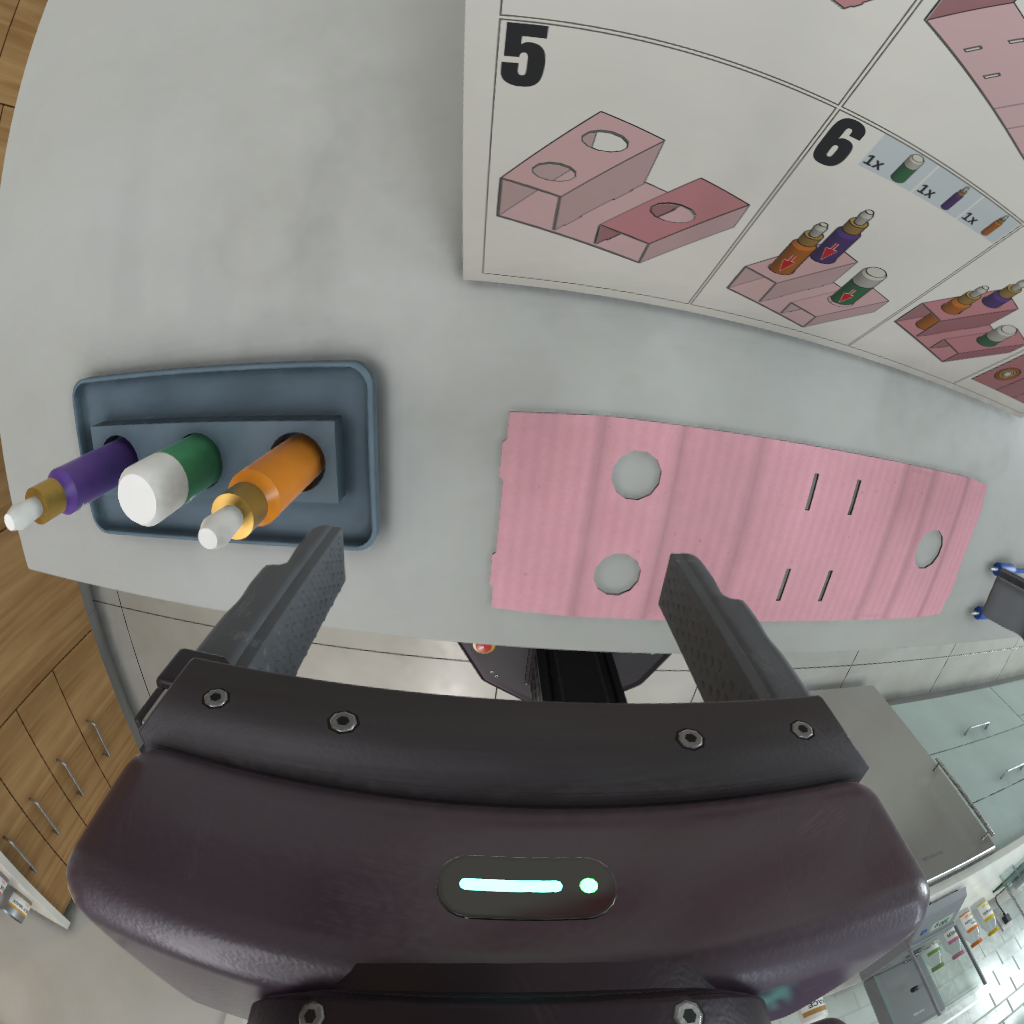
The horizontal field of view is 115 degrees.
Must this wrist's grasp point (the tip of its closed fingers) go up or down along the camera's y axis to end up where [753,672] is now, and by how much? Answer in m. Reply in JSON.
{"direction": "down", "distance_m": 0.018}

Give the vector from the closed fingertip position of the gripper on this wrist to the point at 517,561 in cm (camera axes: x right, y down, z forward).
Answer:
(0.5, 0.9, 12.1)

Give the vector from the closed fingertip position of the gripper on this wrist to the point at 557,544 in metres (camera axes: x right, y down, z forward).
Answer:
(0.027, 0.000, 0.118)

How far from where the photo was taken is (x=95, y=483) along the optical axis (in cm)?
20.3

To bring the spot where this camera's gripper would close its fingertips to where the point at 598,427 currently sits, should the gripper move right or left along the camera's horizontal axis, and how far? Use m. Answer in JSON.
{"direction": "right", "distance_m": 0.046}

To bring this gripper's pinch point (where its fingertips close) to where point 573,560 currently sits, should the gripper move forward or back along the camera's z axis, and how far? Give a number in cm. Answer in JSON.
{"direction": "forward", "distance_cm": 12.2}

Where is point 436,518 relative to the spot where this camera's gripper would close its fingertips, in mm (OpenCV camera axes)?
(-39, -15, 112)

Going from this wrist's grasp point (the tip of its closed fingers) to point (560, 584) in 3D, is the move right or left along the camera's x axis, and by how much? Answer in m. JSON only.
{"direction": "right", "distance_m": 0.030}

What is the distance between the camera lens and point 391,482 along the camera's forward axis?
0.266 metres

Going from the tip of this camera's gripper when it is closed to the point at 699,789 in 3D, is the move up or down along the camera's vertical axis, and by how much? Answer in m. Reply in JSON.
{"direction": "down", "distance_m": 0.019}

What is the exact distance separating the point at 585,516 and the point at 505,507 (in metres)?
0.044

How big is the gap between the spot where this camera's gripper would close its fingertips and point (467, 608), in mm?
141

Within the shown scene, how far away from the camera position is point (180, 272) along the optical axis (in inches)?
8.53

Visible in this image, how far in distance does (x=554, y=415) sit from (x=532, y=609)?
114 mm

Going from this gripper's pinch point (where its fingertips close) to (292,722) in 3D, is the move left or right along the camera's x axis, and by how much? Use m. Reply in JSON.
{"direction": "left", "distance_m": 0.029}

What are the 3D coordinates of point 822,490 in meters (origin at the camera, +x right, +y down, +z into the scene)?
(0.190, -0.013, 0.273)

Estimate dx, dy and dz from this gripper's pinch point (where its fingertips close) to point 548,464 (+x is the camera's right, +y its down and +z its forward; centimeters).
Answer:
(2.1, -4.3, 10.0)

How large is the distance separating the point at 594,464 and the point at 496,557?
7.4 centimetres

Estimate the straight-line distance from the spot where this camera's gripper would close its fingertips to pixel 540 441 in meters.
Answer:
0.111

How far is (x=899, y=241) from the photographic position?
0.468ft
